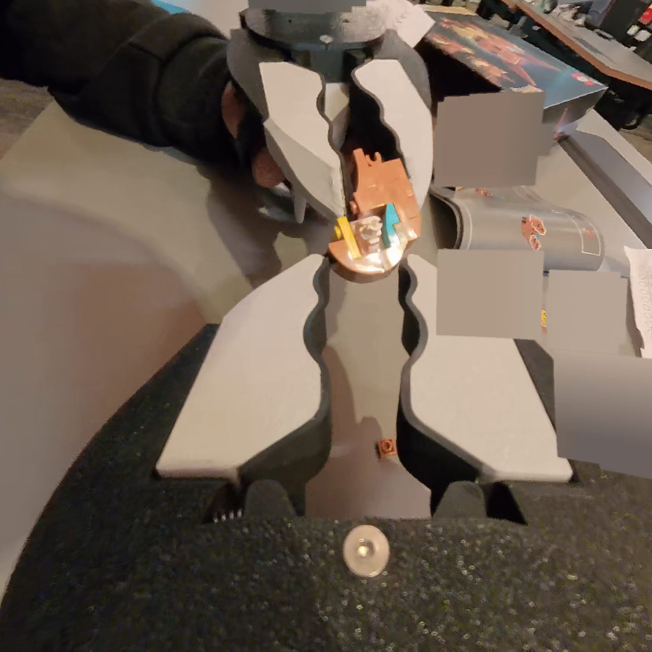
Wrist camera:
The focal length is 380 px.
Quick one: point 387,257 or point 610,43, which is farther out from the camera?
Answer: point 610,43
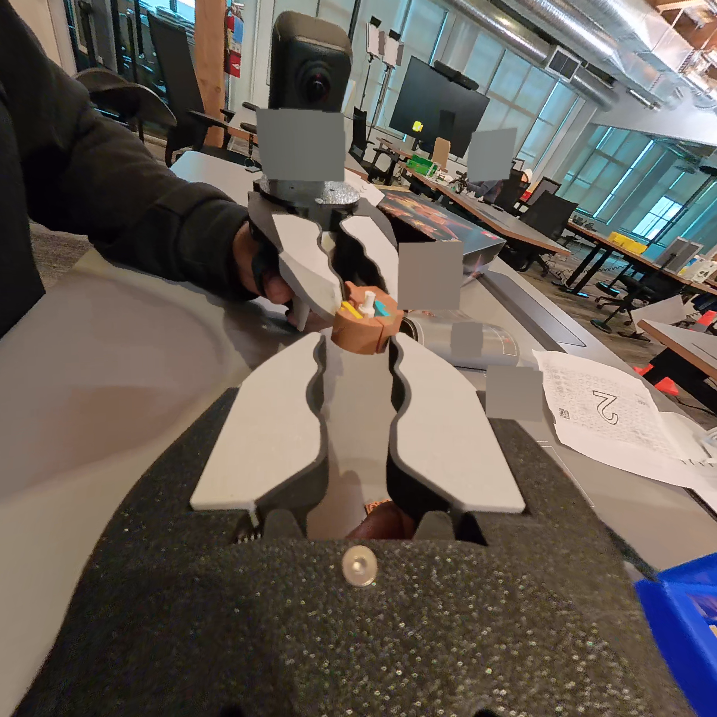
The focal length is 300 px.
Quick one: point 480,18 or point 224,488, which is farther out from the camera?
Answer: point 480,18
